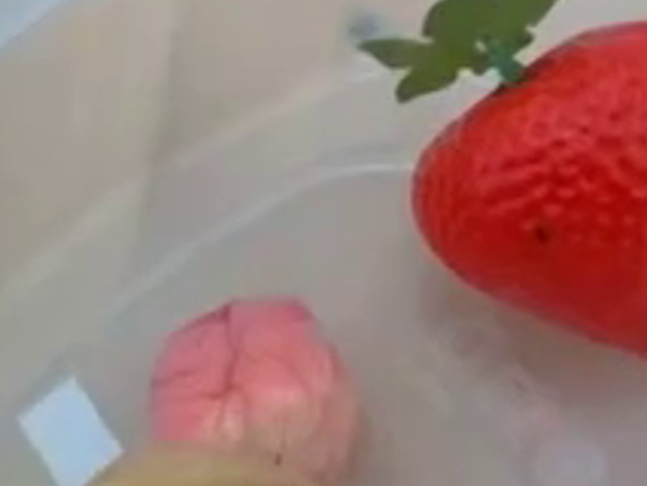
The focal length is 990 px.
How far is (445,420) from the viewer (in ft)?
0.504

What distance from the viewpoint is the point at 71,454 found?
159 mm

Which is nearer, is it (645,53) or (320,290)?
(645,53)

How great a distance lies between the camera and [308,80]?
183 mm

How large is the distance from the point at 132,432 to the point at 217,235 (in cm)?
3.7

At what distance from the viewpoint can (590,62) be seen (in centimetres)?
12.5

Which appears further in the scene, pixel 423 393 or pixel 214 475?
pixel 423 393

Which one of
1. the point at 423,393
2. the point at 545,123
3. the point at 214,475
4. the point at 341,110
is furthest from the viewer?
the point at 341,110

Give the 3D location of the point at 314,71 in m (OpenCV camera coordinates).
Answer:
(-0.003, -0.030, 0.183)

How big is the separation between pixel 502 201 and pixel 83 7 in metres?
0.110

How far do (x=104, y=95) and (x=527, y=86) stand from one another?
0.296ft

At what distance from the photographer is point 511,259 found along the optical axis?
5.00 inches

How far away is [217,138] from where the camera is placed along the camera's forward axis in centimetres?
18.1

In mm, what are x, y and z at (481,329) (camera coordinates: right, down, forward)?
(23, 14, 158)

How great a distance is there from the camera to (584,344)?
0.155 metres

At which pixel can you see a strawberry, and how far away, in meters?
(575, 180), 0.123 meters

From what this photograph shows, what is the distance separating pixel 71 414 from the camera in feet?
0.533
